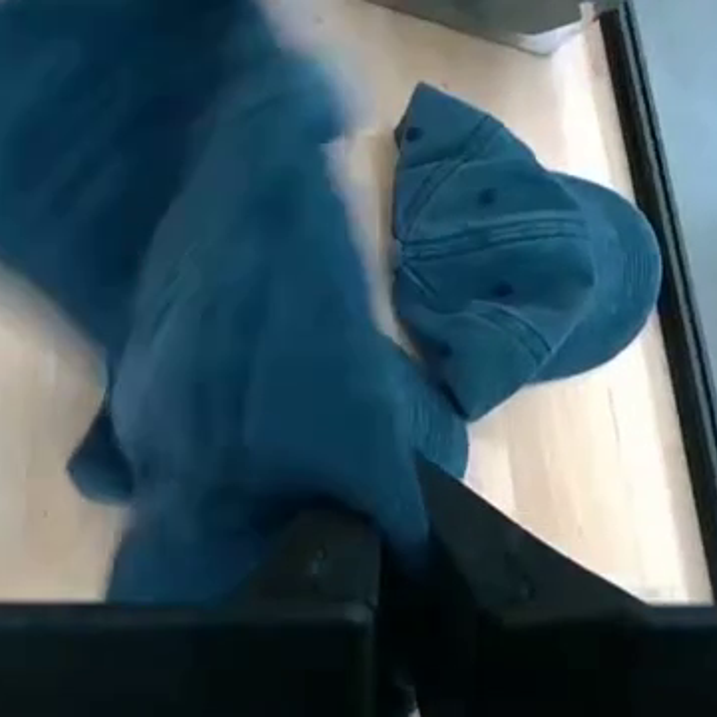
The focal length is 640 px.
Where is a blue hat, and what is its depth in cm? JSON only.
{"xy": [526, 269], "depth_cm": 37.7}
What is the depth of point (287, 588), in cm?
6.1
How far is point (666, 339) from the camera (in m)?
0.483
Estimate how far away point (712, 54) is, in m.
2.054
